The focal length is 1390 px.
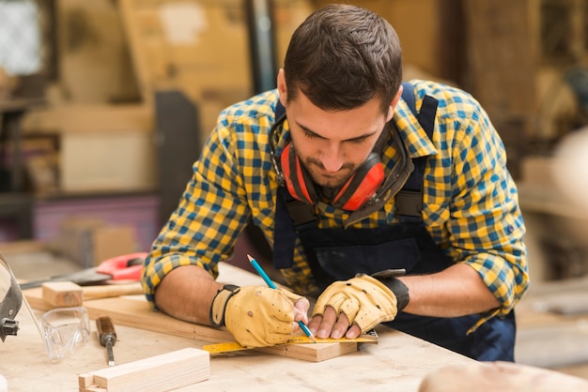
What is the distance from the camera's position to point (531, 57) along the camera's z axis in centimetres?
1109

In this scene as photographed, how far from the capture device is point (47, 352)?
3.58 m

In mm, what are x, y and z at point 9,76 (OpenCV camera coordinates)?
(-2142, -903, 10508)

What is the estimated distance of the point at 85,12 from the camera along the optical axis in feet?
39.8

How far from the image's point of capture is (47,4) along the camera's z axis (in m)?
11.9

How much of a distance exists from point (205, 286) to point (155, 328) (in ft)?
0.61

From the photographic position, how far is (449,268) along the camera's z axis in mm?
4109

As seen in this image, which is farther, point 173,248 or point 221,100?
point 221,100

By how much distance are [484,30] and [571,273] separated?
6.69 feet

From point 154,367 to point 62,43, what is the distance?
9.29 meters

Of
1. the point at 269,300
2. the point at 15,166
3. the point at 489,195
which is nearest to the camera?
the point at 269,300

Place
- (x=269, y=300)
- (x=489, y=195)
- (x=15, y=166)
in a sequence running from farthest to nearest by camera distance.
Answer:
(x=15, y=166) → (x=489, y=195) → (x=269, y=300)

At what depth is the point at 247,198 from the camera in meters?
4.41

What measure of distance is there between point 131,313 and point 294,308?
71cm

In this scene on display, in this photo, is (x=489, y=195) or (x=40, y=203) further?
(x=40, y=203)

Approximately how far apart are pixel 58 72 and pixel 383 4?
291 cm

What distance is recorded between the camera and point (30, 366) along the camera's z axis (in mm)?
3461

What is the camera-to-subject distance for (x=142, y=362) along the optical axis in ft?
10.3

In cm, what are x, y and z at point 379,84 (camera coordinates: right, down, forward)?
(22, -29, 365)

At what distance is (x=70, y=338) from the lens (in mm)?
3622

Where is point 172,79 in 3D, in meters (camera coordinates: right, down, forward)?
(-0.99, -0.95, 11.31)

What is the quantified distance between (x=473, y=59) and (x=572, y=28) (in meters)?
4.07

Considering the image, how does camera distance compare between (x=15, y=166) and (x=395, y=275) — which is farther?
(x=15, y=166)
